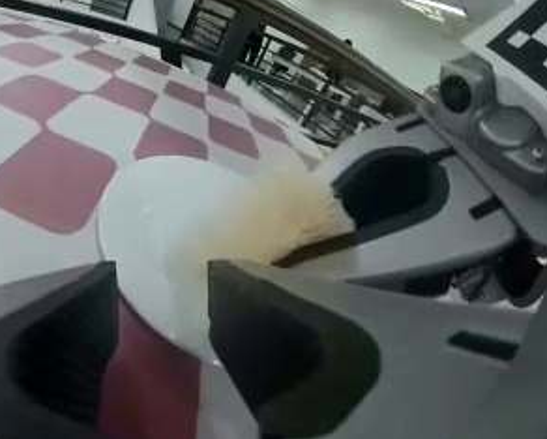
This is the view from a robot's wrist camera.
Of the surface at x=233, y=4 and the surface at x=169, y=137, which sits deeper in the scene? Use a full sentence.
Seen from the camera, of the surface at x=233, y=4 and the surface at x=169, y=137 the further one is the surface at x=233, y=4.

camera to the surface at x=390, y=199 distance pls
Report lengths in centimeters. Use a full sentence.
The surface at x=390, y=199 appears at a camera distance of 16.3 cm.

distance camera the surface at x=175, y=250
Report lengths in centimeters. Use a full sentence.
In this image, the depth of the surface at x=175, y=250 is roughly 15.0 cm.

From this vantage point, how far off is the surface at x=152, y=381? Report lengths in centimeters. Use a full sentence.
The image puts the surface at x=152, y=381 at a depth of 10.5 cm.

